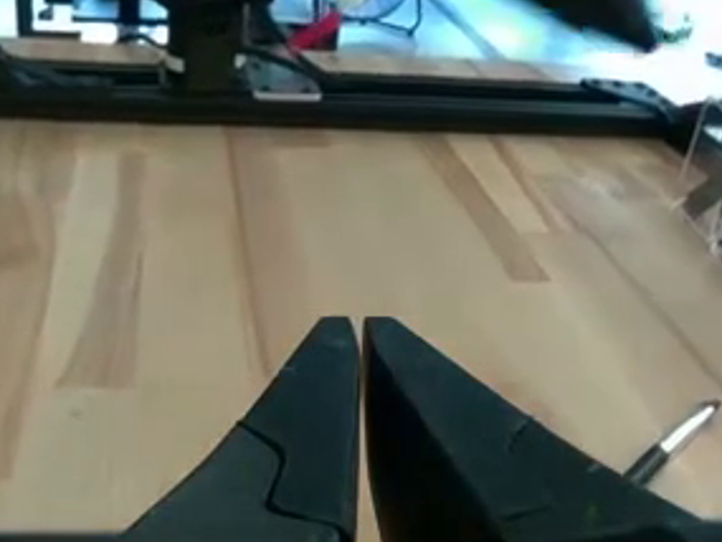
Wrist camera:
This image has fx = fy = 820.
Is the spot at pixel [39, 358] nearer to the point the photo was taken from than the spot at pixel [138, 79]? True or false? True
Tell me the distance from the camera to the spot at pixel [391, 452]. About 3.4in
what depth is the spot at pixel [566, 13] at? About 12.4in
